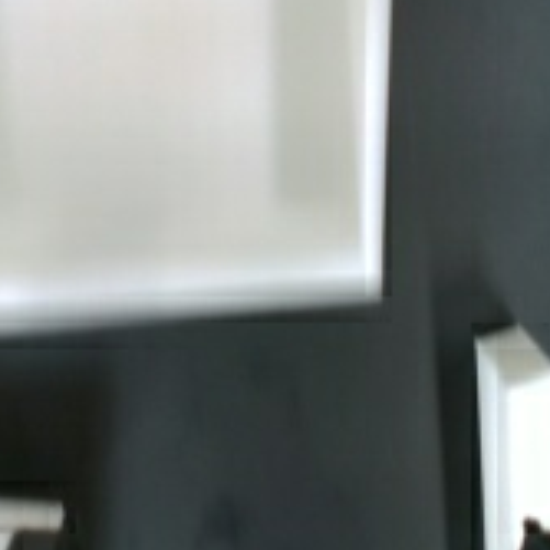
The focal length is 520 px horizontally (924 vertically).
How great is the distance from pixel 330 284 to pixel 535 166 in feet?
0.306

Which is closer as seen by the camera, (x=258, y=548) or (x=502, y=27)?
(x=502, y=27)

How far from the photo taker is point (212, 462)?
240mm

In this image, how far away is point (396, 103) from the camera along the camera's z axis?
22.2cm

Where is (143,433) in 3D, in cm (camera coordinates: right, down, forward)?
(-6.0, 4.1, 23.5)

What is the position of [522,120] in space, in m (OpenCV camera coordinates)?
(0.106, -0.037, 0.227)

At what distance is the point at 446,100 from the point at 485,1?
0.027 meters

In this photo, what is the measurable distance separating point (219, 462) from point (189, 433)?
0.053 feet

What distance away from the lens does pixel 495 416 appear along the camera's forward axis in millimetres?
229

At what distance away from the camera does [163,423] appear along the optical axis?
0.772 ft

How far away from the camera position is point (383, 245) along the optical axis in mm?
231

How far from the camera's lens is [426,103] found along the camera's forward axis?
22.3cm

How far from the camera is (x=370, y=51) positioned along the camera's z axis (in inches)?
8.58

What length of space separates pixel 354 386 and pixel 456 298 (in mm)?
51

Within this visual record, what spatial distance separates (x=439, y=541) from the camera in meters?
0.256

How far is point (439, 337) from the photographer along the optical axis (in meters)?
0.239

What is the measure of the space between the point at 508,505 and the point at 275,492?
10.2cm

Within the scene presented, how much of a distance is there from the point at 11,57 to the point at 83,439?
0.316 feet

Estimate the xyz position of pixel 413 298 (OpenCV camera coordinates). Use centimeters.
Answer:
(6.2, 0.6, 23.6)
